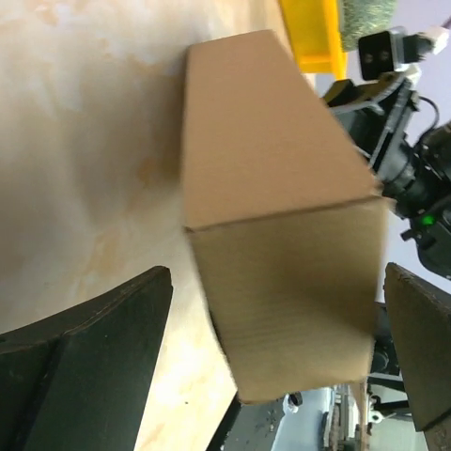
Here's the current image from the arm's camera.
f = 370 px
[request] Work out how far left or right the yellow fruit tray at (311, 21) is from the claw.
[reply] 3.8 centimeters right.
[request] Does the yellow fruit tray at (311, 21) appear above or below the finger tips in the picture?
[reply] Above.
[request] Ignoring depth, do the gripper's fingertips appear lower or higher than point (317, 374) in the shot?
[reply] Higher.
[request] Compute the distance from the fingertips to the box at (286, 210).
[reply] ~6.3 centimeters.
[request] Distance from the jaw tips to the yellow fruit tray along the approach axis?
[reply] ~35.7 centimeters.
